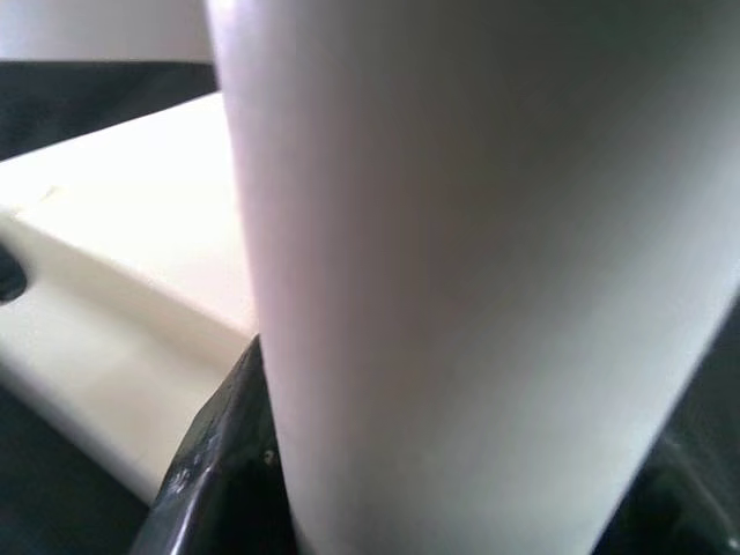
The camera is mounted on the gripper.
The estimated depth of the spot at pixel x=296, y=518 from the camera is 62 millimetres.
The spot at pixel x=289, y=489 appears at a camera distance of 62 millimetres.
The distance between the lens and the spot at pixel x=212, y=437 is 61 millimetres.
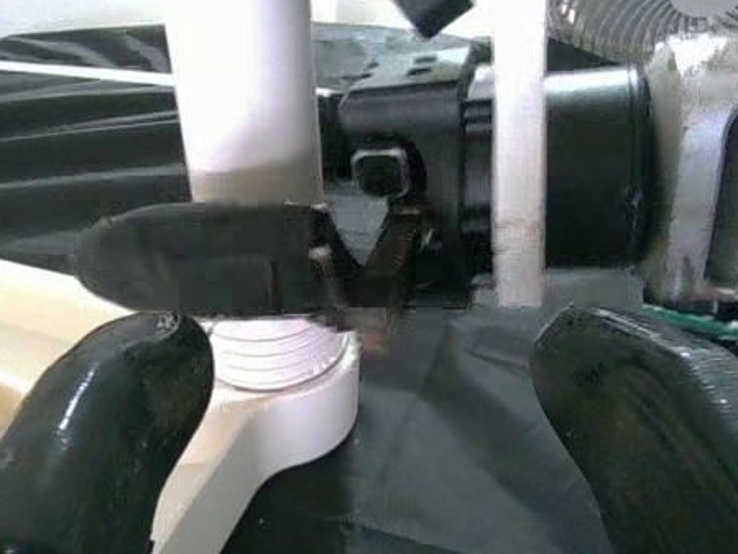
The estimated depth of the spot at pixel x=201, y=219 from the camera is 132 millimetres.
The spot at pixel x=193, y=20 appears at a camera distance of 162 millimetres.
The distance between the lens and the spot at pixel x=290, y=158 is 173 millimetres.
